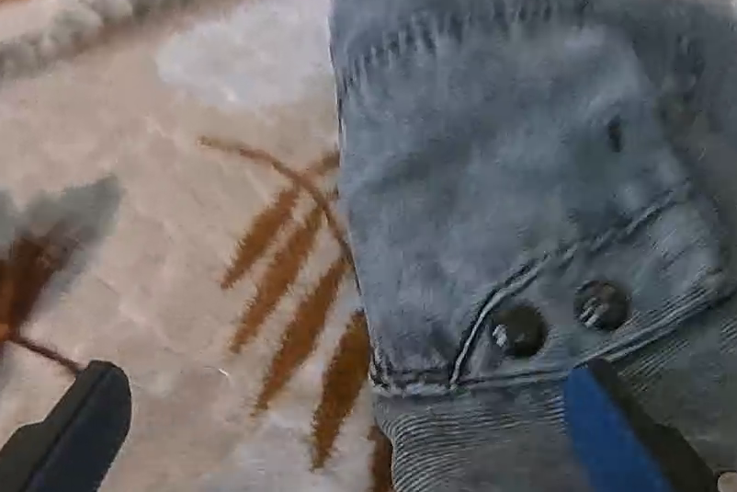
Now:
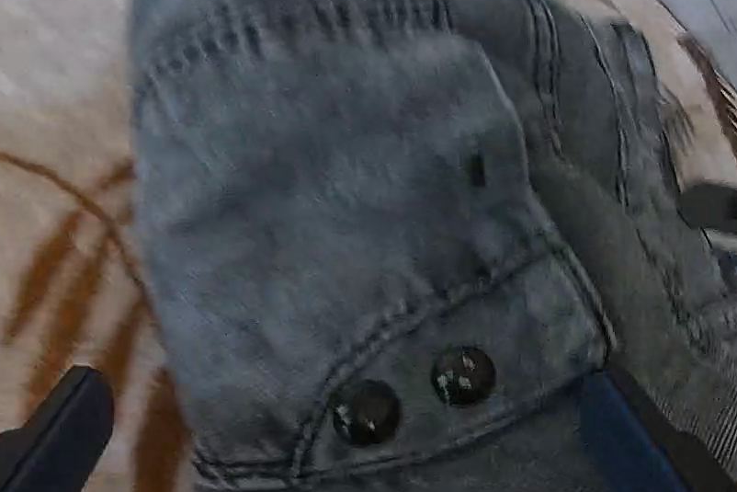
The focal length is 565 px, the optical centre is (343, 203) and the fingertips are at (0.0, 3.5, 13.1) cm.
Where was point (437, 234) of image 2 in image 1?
[585, 189]
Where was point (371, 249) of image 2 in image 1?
[530, 201]
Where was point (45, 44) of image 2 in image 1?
[263, 62]
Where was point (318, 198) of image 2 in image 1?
[487, 162]
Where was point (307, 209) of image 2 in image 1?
[478, 170]
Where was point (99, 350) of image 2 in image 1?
[308, 295]
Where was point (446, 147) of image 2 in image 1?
[589, 118]
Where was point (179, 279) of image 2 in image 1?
[373, 224]
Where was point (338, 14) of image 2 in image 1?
[496, 15]
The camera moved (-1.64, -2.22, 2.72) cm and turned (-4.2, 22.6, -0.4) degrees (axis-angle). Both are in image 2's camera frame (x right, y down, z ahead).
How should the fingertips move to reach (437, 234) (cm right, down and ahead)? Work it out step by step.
Match in image 1: (585, 189)
Lens distortion: too large to triangulate
Depth ≈ 12.4 cm
Right of the camera = (x - centre x) * depth / focal length = (437 - 343) * 12.4 / 565 = 2.1 cm
Down from the camera = (y - centre y) * depth / focal length = (234 - 203) * 12.4 / 565 = 0.7 cm
Offset = (right, down, depth) - fingertips = (2.1, 0.7, 12.4) - (0.0, 3.5, 13.1) = (2.1, -2.8, -0.7) cm
Would the fingertips close on that exact spot? no
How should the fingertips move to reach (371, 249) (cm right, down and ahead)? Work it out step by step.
Match in image 1: (530, 201)
Lens distortion: small
Without the rotation = (530, 201) rotated by (4.2, -22.6, 0.4) degrees = (301, 161)
Shift in y = 161 - 249 = -88 px
Pixels from centre = 161 - 203 = -42 px
Depth = (focal length * move down - pixels from centre * move ahead) / shift = (565 * (-2.22) - (-42) * 2.72) / (-88) = (-1254.3 - (-114.24)) / (-88) = -1140.06 / (-88) = 13.0 cm
Right of the camera = (x - centre x) * depth / focal length = (371 - 343) * 13.0 / 565 = 0.6 cm
Down from the camera = (y - centre y) * depth / focal length = (249 - 203) * 13.0 / 565 = 1.1 cm
Offset = (right, down, depth) - fingertips = (0.6, 1.1, 13.0) - (0.0, 3.5, 13.1) = (0.6, -2.4, -0.1) cm
Would the fingertips close on that exact spot? no
